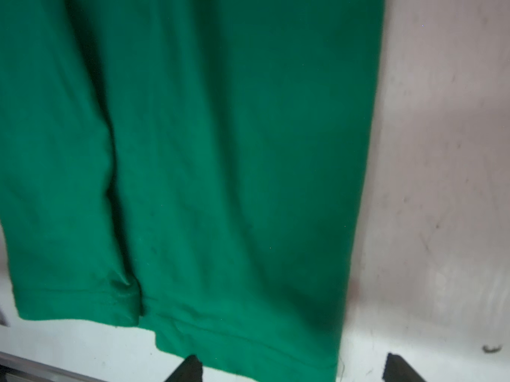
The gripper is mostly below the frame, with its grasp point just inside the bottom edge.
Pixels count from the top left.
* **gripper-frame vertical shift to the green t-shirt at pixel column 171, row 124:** up 7.3 cm
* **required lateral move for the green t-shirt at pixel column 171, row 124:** left
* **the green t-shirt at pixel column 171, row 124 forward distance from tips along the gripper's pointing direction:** 6.5 cm
